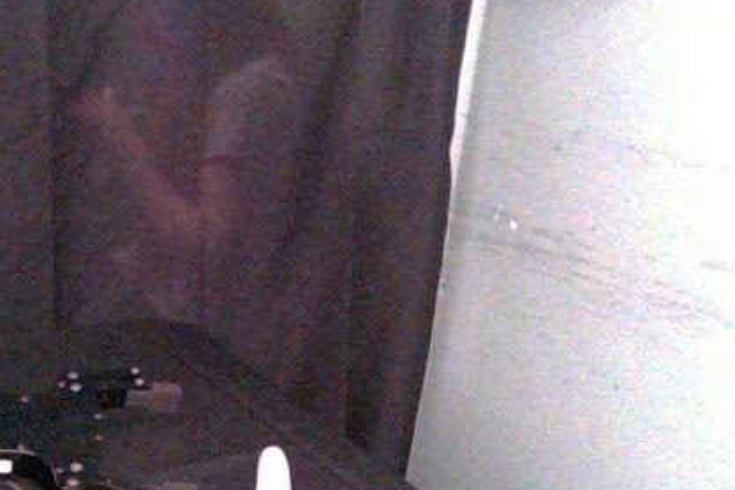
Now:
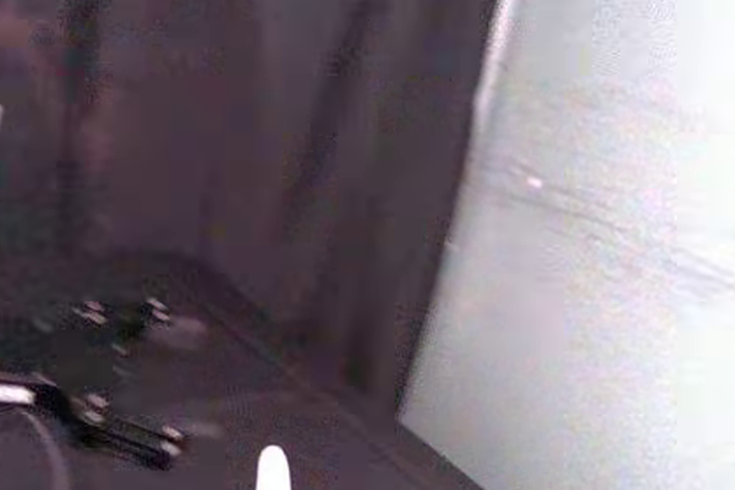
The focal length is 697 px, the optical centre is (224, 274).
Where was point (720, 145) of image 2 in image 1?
[682, 178]
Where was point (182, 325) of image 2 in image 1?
[159, 389]
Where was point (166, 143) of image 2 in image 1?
[153, 214]
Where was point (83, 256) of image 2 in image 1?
[79, 329]
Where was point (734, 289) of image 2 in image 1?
[714, 317]
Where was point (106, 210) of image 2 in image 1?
[99, 283]
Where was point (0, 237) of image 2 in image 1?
out of view
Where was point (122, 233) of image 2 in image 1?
[116, 304]
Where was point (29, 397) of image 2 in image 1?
[9, 468]
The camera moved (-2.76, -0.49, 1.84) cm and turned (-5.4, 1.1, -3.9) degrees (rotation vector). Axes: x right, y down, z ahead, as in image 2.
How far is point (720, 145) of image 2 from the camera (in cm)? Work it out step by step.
Match in image 1: (682, 178)
Lens distortion: small
With the camera's turn undone = (682, 178) rotated by (5.4, -1.1, 3.9) degrees = (678, 143)
Disparity in x = 678 - 720 = -42 px
Pixels from centre = 678 - 224 = 454 px
Depth = (focal length * move right - pixels from centre * move ahead) / disparity = (697 * (-2.76) - 454 * 1.84) / (-42) = (-1923.72 - 835.36) / (-42) = -2759.08 / (-42) = 65.7 cm
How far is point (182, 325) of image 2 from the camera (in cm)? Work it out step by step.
Match in image 1: (159, 389)
Lens distortion: small
With the camera's turn undone = (159, 389) rotated by (5.4, -1.1, 3.9) degrees = (141, 317)
Disparity in x = 141 - 182 = -41 px
Pixels from centre = 141 - 224 = -83 px
Depth = (focal length * move right - pixels from centre * move ahead) / disparity = (697 * (-2.76) - (-83) * 1.84) / (-41) = (-1923.72 - (-152.72)) / (-41) = -1771 / (-41) = 43.2 cm
